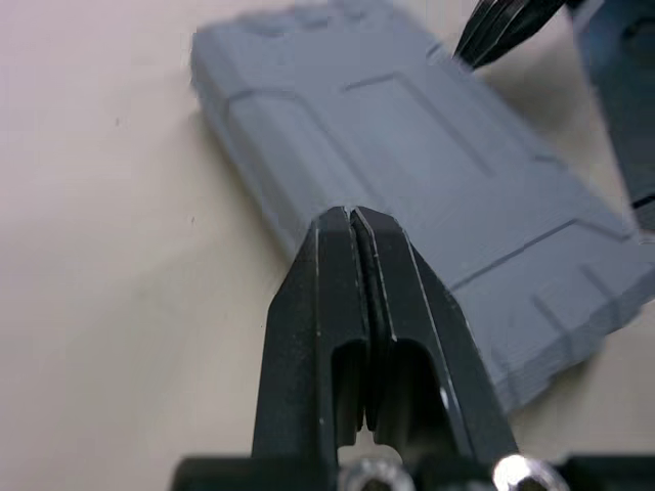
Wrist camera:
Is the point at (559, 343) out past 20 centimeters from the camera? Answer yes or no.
No

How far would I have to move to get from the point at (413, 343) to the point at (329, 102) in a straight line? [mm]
Around 140 millimeters

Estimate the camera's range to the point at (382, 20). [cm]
Around 21.9 centimeters

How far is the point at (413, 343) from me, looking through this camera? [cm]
Around 5.7 centimeters

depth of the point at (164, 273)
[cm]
Around 16.4 centimeters

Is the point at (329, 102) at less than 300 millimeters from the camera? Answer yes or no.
Yes

